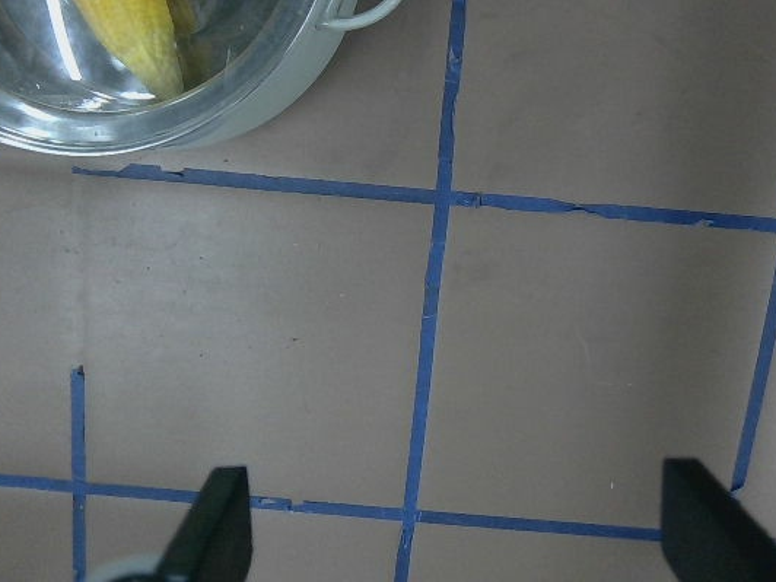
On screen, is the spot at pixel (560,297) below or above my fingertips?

above

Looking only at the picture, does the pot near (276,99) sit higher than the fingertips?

yes

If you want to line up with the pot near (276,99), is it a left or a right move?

left

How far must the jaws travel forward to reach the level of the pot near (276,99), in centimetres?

21.9

